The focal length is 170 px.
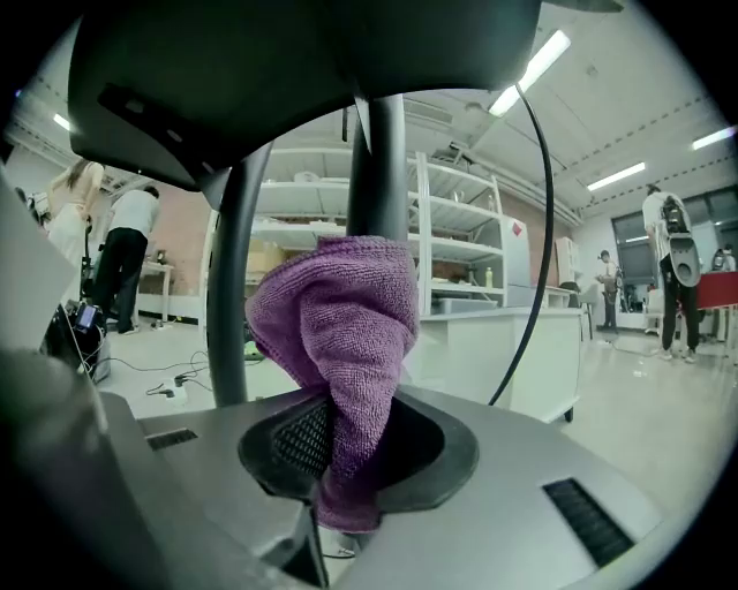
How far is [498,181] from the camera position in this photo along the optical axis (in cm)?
220.6

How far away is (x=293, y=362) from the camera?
10.8 cm

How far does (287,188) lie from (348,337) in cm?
179.5

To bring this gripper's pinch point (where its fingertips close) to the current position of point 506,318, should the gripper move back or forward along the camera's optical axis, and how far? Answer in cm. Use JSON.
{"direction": "forward", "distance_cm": 26.2}

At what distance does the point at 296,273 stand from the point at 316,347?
0.138 ft

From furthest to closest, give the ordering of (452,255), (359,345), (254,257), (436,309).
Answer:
1. (452,255)
2. (436,309)
3. (254,257)
4. (359,345)

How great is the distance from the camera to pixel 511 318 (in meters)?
0.355

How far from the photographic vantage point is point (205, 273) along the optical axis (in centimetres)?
123.7

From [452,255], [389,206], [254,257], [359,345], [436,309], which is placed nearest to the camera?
[359,345]

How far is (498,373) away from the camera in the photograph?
0.367 metres

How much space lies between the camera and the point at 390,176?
4.83 inches

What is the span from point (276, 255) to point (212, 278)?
1367 mm

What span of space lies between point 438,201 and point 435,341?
1.401 meters

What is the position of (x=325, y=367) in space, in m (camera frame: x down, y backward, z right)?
(0.037, -0.088, -0.021)

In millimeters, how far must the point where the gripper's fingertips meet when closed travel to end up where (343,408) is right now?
29

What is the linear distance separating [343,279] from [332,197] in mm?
1825

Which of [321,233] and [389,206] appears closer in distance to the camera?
[389,206]

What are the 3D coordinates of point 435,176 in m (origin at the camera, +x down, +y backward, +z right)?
(-1.373, -1.684, 0.803)

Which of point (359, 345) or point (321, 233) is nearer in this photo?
point (359, 345)

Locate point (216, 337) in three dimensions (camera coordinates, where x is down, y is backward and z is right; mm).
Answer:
(49, -173, -182)

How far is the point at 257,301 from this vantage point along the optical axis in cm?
9.9

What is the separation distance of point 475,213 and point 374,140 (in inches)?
83.09

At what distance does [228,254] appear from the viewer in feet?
0.595

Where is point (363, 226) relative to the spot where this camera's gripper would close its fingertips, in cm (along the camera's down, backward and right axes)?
(-10.5, -1.7, 0.6)

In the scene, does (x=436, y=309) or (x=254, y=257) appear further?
(x=436, y=309)

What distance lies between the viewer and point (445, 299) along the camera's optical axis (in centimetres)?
154.5

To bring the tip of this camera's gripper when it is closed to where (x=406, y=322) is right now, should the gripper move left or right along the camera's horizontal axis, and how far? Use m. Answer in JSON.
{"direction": "right", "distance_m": 0.030}
